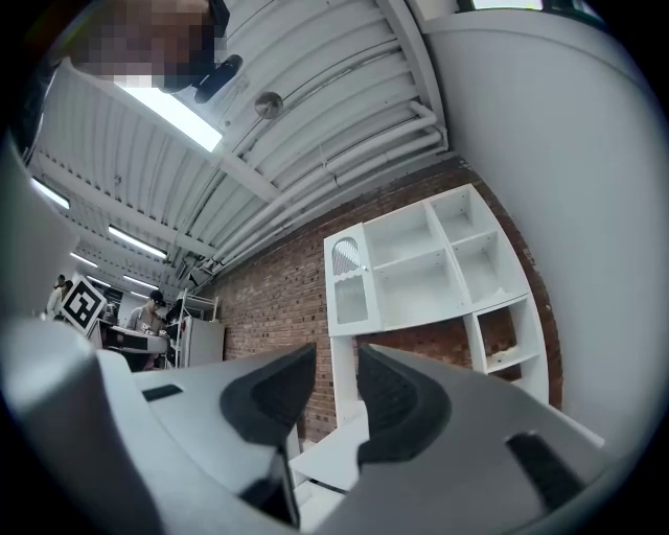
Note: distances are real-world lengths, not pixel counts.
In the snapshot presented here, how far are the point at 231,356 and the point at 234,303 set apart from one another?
831 millimetres

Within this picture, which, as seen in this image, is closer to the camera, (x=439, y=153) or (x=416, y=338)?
(x=416, y=338)

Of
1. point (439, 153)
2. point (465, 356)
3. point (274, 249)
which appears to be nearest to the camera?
point (465, 356)

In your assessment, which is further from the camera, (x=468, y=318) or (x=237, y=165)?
(x=237, y=165)

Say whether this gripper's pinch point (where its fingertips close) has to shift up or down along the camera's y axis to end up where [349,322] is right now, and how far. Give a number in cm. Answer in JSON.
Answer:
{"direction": "down", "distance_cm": 24.9}

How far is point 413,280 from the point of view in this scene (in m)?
0.956

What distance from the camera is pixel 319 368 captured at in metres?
1.144

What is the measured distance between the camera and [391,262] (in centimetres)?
81.9

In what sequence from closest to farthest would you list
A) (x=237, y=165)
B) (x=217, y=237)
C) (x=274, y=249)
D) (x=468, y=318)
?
(x=468, y=318) → (x=237, y=165) → (x=274, y=249) → (x=217, y=237)

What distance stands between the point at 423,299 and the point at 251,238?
214.3 centimetres

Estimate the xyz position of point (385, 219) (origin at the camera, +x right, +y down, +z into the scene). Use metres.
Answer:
(0.309, -0.291, 0.970)

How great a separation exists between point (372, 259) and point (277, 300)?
1.258 meters

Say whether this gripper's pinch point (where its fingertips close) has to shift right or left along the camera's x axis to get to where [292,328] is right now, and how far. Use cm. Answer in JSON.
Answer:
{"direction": "left", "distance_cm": 42.5}

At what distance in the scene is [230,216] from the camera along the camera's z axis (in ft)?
7.063

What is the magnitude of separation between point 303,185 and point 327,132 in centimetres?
61.6

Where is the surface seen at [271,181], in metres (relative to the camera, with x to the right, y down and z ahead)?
(-0.805, -1.034, 1.735)

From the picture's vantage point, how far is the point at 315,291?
1.455m

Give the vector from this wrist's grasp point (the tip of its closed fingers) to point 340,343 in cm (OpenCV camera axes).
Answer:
(2.7, 41.3, 78.4)

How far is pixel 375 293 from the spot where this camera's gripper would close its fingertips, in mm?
726

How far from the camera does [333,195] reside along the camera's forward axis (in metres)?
1.569

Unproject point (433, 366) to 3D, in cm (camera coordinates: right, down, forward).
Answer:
(4.9, 5.2, 6.6)

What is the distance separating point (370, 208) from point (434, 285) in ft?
3.055

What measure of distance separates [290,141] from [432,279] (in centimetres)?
179.2

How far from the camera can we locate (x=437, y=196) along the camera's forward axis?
804mm

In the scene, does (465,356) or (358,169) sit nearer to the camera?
(465,356)

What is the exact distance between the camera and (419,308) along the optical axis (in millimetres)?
877

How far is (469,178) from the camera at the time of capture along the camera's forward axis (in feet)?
3.322
